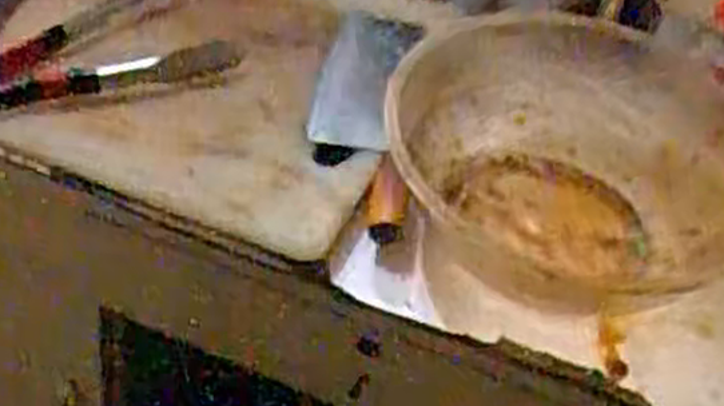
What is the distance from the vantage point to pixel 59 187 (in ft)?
2.81

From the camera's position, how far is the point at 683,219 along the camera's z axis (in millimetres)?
853

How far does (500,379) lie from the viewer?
0.83 m

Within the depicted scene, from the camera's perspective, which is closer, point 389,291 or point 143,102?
point 389,291

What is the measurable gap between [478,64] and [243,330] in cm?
29.8

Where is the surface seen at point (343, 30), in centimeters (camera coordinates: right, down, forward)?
(-1.7, -16.5, 101.3)

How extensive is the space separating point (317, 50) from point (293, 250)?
0.27 meters

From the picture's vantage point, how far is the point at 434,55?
0.86m

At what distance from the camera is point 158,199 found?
0.83 meters

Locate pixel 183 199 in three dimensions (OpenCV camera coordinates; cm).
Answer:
(-14.0, -0.3, 82.7)

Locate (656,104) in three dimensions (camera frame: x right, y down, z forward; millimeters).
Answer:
(254, -85, 931)

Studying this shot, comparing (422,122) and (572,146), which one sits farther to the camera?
(572,146)

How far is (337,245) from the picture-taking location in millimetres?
815

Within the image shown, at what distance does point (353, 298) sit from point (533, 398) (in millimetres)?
160

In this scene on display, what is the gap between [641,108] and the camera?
36.66 inches

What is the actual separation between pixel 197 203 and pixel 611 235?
13.11 inches

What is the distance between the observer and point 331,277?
0.81 m

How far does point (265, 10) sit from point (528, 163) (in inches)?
11.87

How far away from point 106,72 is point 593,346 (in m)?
0.46

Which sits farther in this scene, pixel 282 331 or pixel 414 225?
pixel 282 331

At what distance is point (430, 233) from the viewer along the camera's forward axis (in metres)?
0.80
